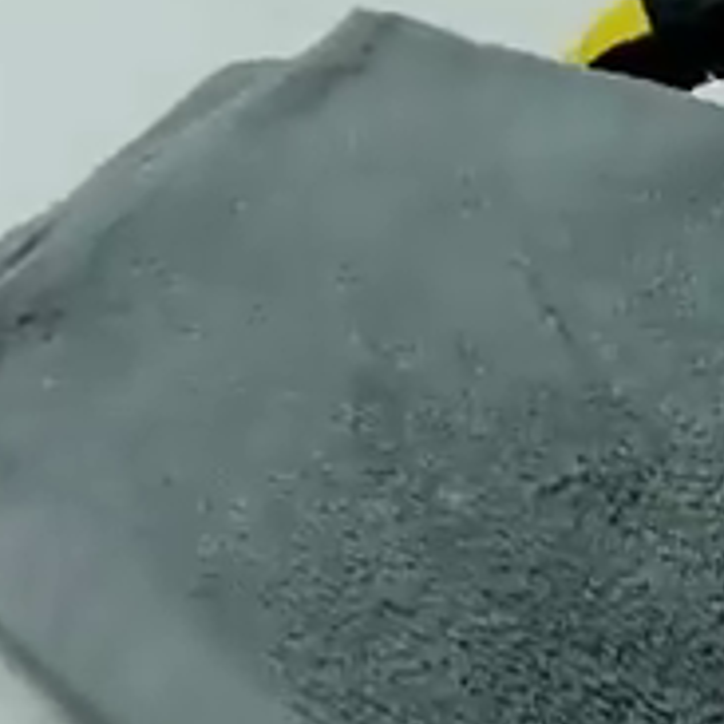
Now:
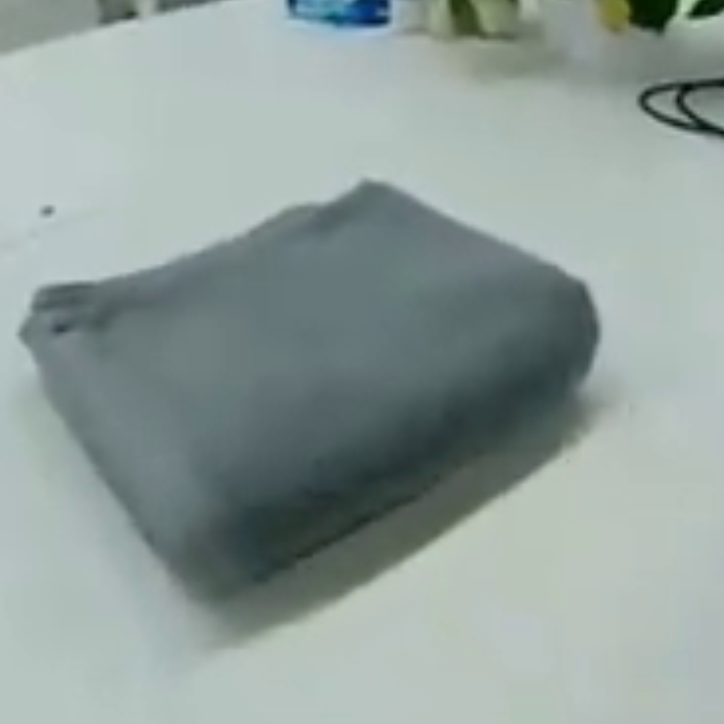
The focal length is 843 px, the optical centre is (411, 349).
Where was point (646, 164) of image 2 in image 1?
out of view
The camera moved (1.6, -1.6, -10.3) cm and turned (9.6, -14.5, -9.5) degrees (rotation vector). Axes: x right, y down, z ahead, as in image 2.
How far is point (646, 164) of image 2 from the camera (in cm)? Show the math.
In image 1: out of view, so can't triangulate
Estimated depth: about 56.3 cm
